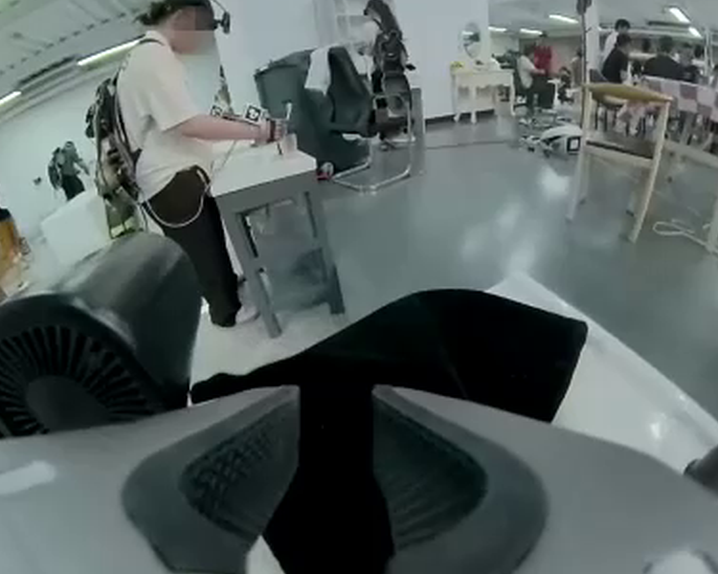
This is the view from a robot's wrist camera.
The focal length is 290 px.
Q: distance between the point at (424, 286) and the point at (427, 6)?
A) 6.70 m
B) 4.14 m
B
What distance is there between the point at (343, 35) and the point at (422, 12)?
A) 2.83 m
B) 1.32 m
B
From the camera, how far is the point at (448, 199)?
A) 11.36 m
B) 3.29 m
C) 6.11 m
D) 1.77 m
D
The point at (422, 12) closer than 1 m to the lens?
A) No
B) Yes
A
What depth does the camera see the point at (320, 83) at?
A) 5.15 m
B) 1.54 m
C) 2.81 m
B
The point at (560, 154) vs the point at (427, 6): is the first one nearer the camera?
A) No
B) Yes
B
